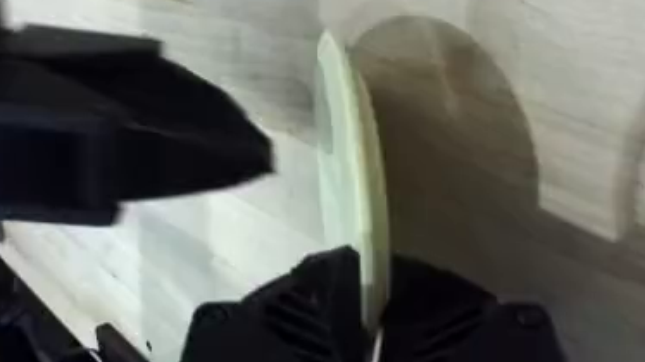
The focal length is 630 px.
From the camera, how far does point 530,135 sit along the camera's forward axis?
0.622 feet

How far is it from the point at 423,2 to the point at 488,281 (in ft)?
0.319

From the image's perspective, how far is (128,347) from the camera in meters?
0.525

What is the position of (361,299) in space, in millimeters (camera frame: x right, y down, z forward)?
(10, 31, 162)

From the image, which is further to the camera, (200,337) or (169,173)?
(169,173)

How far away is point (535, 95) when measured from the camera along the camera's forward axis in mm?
185

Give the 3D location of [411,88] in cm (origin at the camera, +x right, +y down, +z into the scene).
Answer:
(3.1, -3.2, 22.1)

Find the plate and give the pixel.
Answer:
[352, 178]

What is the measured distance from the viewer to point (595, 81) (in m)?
0.170

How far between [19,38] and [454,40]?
0.501ft

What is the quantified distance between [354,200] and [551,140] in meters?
0.063

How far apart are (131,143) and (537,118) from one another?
12.2 centimetres

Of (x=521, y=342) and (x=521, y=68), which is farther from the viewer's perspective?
(x=521, y=68)

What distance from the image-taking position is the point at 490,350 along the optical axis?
131 mm

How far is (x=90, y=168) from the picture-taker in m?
0.190

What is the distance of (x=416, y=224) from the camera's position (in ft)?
0.774

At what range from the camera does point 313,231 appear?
28.8 centimetres

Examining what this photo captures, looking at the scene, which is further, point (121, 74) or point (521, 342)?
point (121, 74)
